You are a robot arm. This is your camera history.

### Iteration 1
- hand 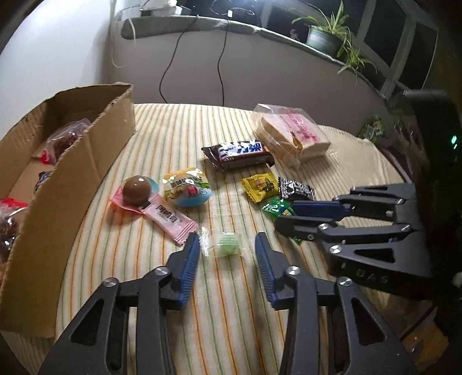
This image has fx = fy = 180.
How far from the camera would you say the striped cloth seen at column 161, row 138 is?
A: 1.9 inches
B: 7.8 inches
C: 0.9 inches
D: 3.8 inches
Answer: B
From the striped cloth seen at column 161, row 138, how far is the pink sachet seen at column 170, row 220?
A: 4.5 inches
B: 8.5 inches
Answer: A
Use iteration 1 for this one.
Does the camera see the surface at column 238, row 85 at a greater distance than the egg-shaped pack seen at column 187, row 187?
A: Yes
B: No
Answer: A

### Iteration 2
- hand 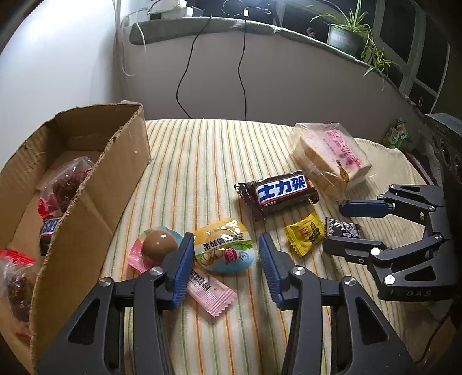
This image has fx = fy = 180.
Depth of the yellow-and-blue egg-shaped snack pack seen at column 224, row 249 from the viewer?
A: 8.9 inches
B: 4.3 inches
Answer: B
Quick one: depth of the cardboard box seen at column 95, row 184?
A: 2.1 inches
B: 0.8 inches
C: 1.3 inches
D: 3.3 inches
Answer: D

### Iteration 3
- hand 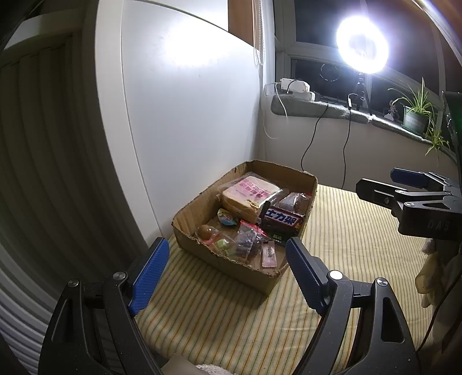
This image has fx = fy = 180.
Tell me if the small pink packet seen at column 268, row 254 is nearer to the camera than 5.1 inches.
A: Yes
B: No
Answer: B
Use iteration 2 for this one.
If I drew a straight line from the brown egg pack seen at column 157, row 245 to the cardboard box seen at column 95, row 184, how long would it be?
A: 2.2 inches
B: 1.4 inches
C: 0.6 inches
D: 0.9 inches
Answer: A
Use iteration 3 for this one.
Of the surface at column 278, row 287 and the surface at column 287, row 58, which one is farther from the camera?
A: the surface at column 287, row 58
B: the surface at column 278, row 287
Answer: A
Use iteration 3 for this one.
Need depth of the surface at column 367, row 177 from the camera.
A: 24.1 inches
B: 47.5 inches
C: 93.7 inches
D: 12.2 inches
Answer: A
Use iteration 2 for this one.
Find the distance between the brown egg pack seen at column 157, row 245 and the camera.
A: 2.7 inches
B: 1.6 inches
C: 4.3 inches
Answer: C
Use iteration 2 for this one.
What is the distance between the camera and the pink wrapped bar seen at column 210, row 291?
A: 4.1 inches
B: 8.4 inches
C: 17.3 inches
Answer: A
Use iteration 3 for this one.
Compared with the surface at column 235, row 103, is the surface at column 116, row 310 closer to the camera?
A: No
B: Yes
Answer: B
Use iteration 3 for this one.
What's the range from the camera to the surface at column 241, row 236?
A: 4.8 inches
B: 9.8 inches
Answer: B
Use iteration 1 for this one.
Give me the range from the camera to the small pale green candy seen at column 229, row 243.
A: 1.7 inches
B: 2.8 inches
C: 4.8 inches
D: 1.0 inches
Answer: C
